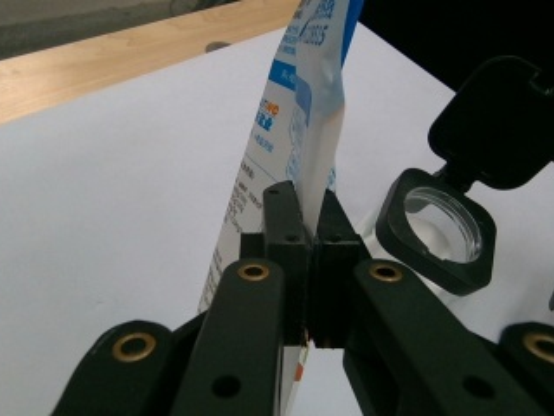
> Distance of pixel [430, 104] from camera < 20 centimeters? (Y/N)
N.
> What's nearer the camera in this picture, pixel [80, 99] or pixel [262, 299]?
Pixel [262, 299].
> For this image, determine the depth of pixel [397, 35].
About 68.6 centimeters.
> How far from the camera would you say pixel [47, 351] is?
About 20.1 centimeters.
> Pixel [116, 302] is less than 13 centimeters from camera, true? (Y/N)
N.
> How far is pixel [478, 111] from where the picture was taken?
About 24.8 centimeters.
> What distance separates pixel [116, 302] from pixel [478, 111]?
About 26.0 centimeters.
